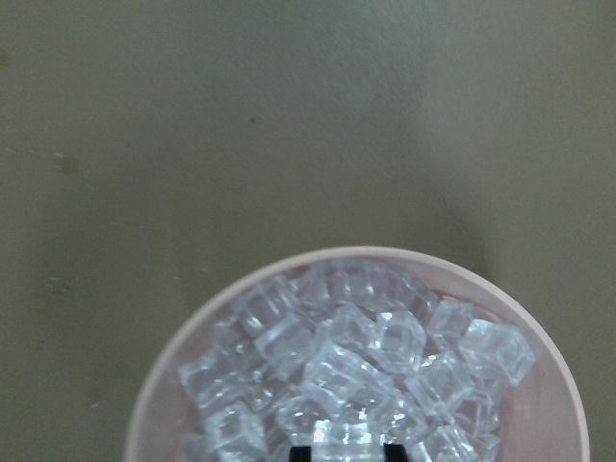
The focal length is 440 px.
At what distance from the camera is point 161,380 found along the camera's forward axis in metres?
0.19

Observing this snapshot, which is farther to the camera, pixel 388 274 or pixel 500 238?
pixel 500 238

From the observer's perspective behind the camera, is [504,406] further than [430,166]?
No

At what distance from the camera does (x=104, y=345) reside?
0.909ft

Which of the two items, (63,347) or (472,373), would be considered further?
(63,347)

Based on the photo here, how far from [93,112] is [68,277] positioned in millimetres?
101

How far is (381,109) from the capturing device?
10.68 inches

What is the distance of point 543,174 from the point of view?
0.28m

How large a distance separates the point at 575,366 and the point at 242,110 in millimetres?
273

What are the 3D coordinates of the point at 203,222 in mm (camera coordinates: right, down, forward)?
(-65, -4, 273)

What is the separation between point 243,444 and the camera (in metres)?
0.23

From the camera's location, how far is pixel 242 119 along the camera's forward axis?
26.8 centimetres

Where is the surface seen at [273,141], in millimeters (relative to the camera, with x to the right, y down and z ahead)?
(-21, -53, 270)

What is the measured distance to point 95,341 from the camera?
27.7 centimetres

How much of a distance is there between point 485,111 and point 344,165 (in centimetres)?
9.3

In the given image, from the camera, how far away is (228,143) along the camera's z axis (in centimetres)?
26.9

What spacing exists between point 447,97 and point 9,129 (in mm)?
263

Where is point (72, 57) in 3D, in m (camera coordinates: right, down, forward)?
(-0.138, -0.101, 0.259)

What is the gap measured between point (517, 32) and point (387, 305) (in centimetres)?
18.7

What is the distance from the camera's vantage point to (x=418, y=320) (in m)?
0.23

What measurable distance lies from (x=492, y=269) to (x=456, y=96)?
0.364ft
